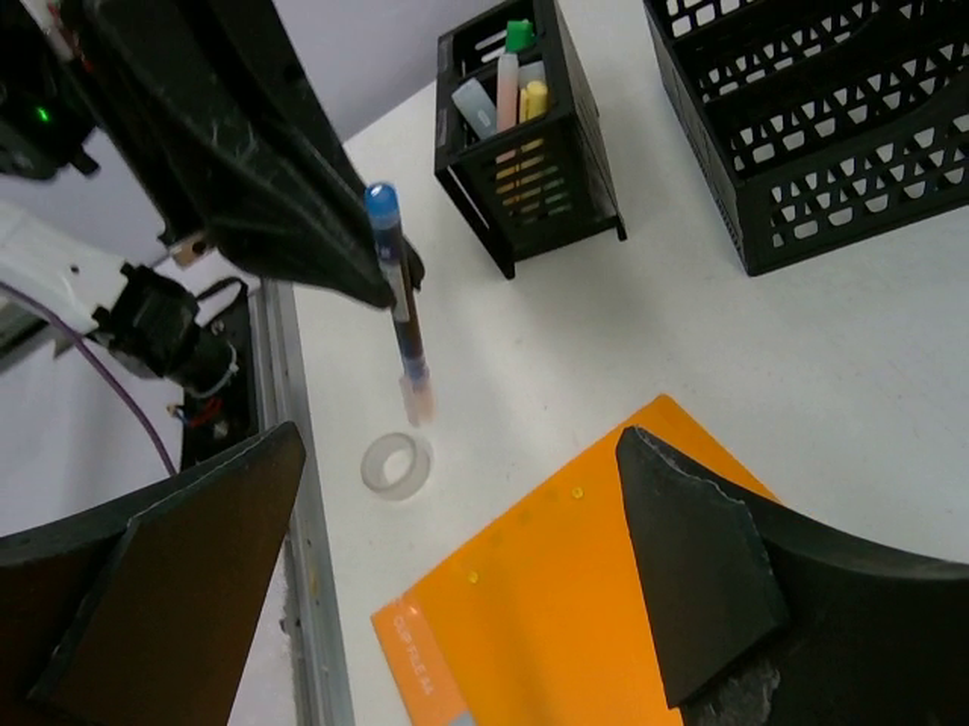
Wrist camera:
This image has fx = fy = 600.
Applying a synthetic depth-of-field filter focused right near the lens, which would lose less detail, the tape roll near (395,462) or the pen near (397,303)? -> The pen
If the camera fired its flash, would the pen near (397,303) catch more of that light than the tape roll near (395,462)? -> Yes
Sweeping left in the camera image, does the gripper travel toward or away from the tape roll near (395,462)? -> Toward
